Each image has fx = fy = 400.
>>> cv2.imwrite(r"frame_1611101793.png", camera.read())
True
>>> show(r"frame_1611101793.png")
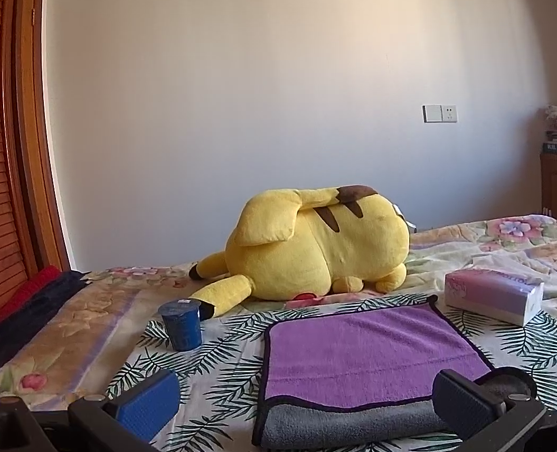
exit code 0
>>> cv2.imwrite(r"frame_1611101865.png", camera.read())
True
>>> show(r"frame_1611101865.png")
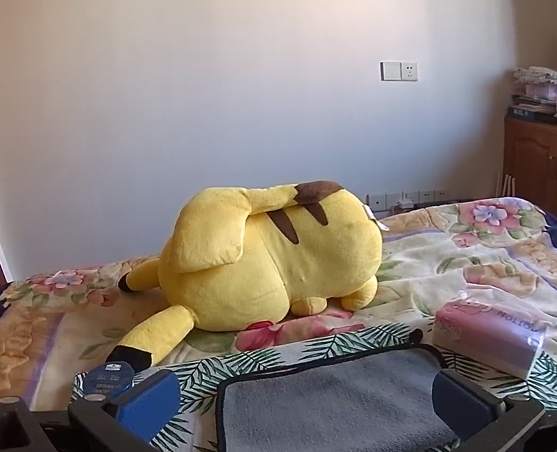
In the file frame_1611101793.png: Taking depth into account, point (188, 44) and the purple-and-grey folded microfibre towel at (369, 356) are 166.9 centimetres apart.
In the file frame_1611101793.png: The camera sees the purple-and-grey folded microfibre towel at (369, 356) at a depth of 47.9 centimetres.
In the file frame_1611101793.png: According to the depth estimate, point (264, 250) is 74.7 centimetres from the camera.
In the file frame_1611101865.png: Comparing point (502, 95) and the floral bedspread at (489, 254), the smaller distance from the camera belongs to the floral bedspread at (489, 254).
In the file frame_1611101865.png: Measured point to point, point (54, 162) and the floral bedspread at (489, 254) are 161.7 centimetres apart.
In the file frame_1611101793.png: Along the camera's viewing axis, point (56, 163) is 177.6 centimetres out.
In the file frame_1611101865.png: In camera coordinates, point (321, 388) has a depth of 44.1 centimetres.
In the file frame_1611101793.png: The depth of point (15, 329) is 61.7 centimetres.
